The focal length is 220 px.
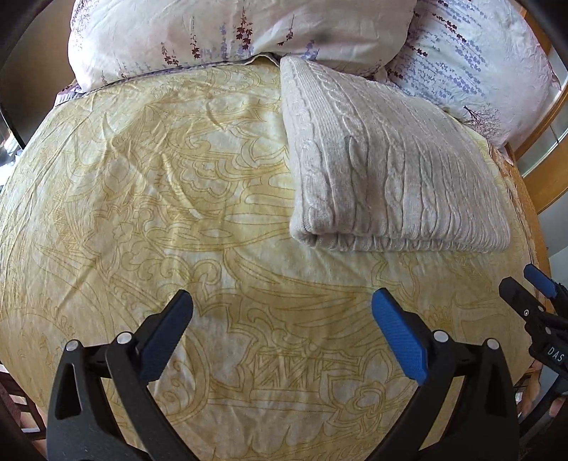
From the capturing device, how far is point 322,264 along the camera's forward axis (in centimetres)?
13.9

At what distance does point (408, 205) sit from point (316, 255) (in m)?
0.07

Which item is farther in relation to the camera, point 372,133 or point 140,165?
point 140,165

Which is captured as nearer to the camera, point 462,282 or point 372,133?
point 372,133

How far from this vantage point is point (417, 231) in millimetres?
125

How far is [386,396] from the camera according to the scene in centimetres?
10.6

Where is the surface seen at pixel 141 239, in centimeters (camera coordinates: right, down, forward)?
(-9.4, 0.5, 12.4)

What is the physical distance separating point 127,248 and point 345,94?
0.19 meters

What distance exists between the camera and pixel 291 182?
163mm

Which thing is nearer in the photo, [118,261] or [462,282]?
[118,261]

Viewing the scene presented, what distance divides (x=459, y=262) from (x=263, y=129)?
0.23m

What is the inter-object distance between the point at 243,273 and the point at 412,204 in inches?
4.54

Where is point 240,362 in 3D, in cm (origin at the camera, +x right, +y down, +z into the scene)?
(-2.3, 7.4, 10.6)

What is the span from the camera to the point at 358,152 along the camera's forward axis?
0.375 feet

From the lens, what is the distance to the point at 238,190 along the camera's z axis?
0.15 m

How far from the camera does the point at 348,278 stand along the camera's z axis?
0.451ft

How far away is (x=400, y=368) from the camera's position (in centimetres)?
11.6

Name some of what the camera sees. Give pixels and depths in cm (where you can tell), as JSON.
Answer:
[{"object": "pale cable-knit sweater", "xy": [387, 170]}, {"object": "yellow patterned bedspread", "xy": [160, 184], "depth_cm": 14.2}]
